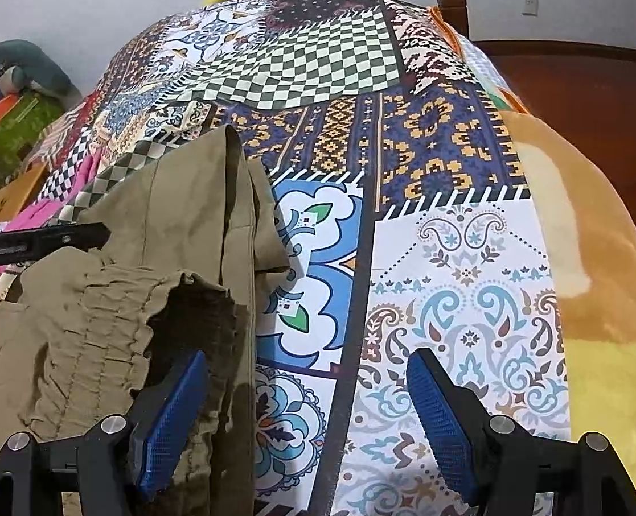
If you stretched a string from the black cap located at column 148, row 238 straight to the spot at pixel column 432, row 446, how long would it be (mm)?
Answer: I don't see the black cap anywhere in the frame.
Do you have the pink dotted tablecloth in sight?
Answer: No
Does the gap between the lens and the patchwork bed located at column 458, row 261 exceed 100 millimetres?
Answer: Yes
